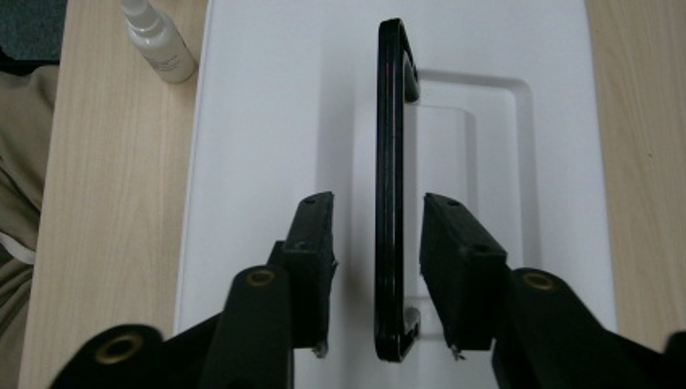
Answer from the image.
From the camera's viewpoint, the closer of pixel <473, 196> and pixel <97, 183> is pixel <473, 196>.
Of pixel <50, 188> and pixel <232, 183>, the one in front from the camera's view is pixel <232, 183>.
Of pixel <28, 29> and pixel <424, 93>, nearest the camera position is pixel <424, 93>.
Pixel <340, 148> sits 13.6 cm from the camera.
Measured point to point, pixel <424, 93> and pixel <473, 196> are 4.9 cm apart.
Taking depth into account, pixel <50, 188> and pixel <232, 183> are 22.4 cm apart.
